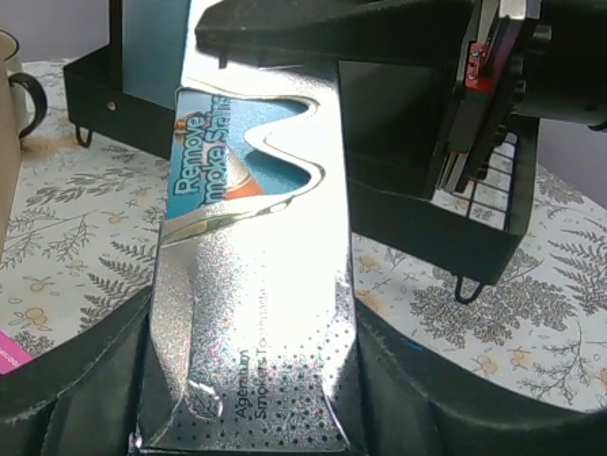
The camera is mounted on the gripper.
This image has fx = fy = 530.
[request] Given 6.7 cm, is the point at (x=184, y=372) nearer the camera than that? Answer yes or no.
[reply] No
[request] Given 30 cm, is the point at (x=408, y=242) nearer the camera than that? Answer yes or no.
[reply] No
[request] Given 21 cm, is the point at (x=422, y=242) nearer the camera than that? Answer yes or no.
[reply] No
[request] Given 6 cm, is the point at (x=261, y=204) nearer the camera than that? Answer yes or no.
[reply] No
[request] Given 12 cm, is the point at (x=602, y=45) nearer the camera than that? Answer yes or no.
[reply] No
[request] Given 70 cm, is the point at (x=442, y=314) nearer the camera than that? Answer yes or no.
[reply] Yes
